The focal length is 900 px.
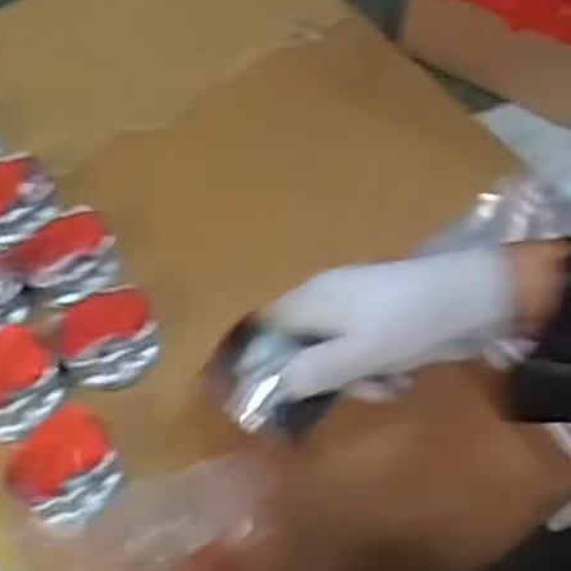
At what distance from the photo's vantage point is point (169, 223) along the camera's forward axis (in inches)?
29.03

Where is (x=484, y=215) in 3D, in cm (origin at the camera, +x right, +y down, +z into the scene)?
(15.7, -5.6, 71.1)

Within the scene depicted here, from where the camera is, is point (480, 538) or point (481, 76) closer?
point (480, 538)

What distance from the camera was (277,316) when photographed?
1.584ft

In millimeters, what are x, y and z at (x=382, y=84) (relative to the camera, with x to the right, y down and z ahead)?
(86, -177, 791)

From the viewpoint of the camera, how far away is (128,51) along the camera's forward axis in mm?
774

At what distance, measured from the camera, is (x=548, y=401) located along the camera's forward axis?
47.1 centimetres

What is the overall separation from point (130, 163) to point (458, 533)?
1.241 feet

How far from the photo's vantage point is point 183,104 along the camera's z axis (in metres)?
0.780

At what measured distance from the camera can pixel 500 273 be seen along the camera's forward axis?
18.31 inches

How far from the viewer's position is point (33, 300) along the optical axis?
64.9 centimetres

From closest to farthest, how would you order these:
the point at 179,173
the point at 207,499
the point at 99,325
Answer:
the point at 207,499
the point at 99,325
the point at 179,173

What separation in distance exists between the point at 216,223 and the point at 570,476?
1.104ft

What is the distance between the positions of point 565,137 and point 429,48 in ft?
0.463

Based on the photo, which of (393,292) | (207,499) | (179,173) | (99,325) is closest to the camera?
(393,292)

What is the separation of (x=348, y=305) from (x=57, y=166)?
33.0cm

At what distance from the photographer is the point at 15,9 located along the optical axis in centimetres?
76.2

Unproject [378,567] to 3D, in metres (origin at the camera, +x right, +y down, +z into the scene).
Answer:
(0.062, 0.188, 0.607)

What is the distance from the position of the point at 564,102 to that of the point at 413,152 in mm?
140

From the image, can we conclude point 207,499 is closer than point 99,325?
Yes

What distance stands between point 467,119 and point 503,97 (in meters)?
0.039

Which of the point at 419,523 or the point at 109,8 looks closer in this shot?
the point at 419,523

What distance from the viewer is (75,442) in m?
0.594
